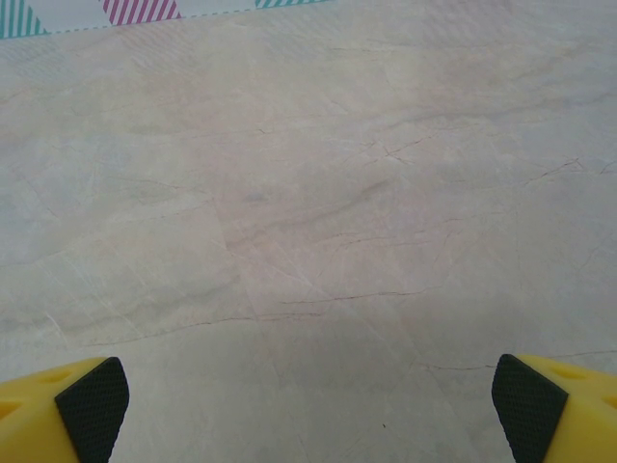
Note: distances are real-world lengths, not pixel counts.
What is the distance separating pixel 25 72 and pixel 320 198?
355 millimetres

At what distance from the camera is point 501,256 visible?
17.7 centimetres

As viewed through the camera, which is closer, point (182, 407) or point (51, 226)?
point (182, 407)

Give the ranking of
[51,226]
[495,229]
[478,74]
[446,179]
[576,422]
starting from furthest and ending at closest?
1. [478,74]
2. [51,226]
3. [446,179]
4. [495,229]
5. [576,422]

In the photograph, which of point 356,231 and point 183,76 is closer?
point 356,231

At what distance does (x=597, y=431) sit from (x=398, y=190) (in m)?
0.158

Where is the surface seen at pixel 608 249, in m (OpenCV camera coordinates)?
(0.139, 0.007, 0.171)

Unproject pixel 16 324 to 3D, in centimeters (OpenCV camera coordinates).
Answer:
(-14.9, 4.7, 19.4)

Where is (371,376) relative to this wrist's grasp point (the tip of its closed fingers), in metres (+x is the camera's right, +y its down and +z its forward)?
(0.026, 0.023, 0.061)

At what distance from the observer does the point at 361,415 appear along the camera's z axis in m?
0.145

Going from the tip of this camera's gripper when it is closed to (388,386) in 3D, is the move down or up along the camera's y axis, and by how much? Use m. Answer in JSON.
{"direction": "down", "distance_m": 0.026}

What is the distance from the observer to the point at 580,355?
0.146m

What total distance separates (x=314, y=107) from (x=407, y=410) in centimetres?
20.1

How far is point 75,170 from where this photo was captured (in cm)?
26.5

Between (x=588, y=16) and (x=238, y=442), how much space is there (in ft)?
1.207

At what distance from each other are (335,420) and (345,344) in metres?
0.030

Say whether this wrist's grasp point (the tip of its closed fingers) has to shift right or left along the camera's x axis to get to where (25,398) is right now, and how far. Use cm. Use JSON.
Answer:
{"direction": "left", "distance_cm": 5.3}

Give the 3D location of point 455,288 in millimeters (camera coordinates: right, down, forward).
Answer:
(68, 25, 171)

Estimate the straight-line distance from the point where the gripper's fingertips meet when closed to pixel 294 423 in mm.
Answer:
67

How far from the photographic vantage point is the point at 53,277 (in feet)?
0.688

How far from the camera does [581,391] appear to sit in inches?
2.73

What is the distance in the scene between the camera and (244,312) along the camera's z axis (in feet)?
0.588

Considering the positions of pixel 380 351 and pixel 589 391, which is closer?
pixel 589 391

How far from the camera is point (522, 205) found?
0.192m

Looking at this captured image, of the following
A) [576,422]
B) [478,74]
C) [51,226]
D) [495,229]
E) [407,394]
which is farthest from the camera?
[478,74]

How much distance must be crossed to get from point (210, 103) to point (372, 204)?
0.160m

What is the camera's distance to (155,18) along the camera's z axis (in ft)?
1.360
